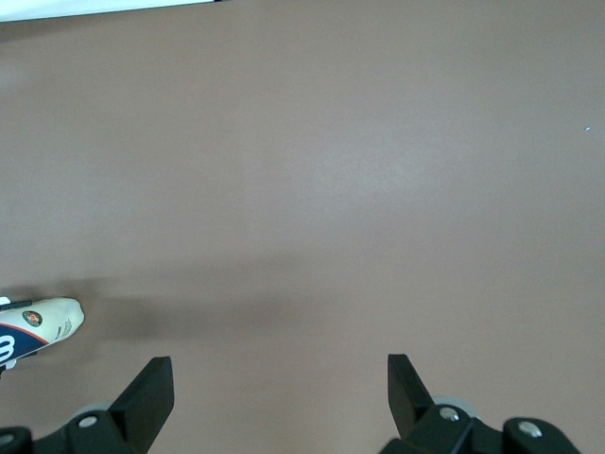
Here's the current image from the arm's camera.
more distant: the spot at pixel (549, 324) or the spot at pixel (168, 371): the spot at pixel (549, 324)
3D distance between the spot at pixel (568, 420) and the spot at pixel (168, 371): 0.768 m
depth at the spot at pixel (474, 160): 0.619 m
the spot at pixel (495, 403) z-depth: 0.640 m
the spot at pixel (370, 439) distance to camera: 0.650 m
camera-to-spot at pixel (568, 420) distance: 0.639 m
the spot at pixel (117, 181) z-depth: 0.638 m
